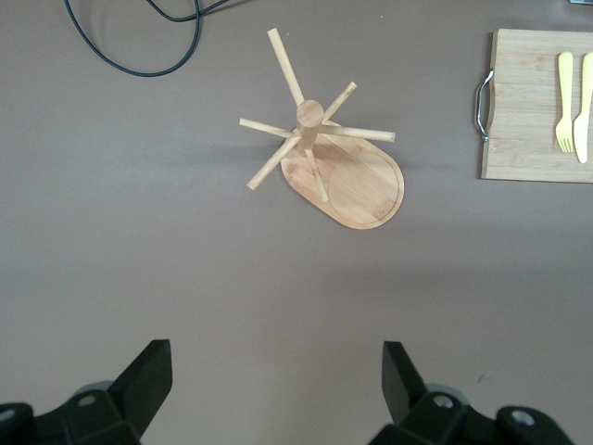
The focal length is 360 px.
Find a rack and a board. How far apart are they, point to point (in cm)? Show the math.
Rack: pixel (357, 181), depth ~ 60.1 cm
Board: pixel (519, 103), depth ~ 58.4 cm
Gap in the image plane ~ 29.3 cm
Depth gap = 60.1 - 58.4 = 1.7 cm
Distance = sqrt(gap in the image plane**2 + depth gap**2) = sqrt(29.3**2 + 1.7**2) = 29.3 cm
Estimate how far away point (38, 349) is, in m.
0.629
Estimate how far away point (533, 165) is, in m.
0.595
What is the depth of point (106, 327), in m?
0.627
